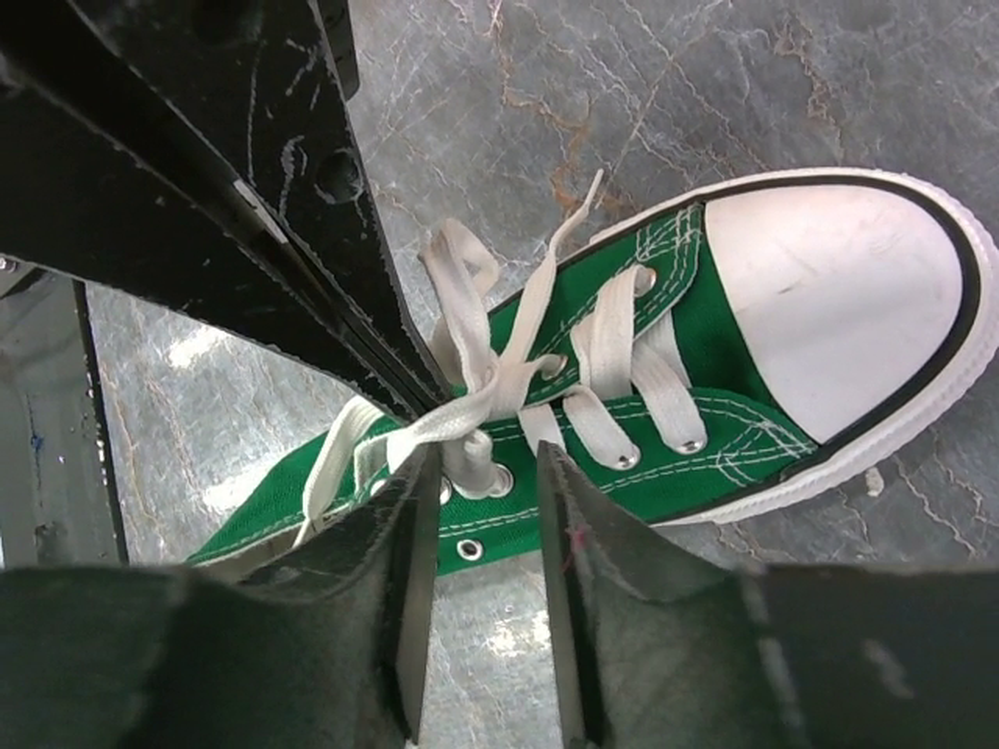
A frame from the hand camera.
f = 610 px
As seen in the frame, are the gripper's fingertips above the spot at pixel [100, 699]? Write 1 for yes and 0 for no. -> 1.
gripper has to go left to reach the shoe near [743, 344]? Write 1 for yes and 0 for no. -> 0
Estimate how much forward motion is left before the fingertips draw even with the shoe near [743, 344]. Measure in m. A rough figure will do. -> 0.02 m.
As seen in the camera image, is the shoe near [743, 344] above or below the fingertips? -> Above.
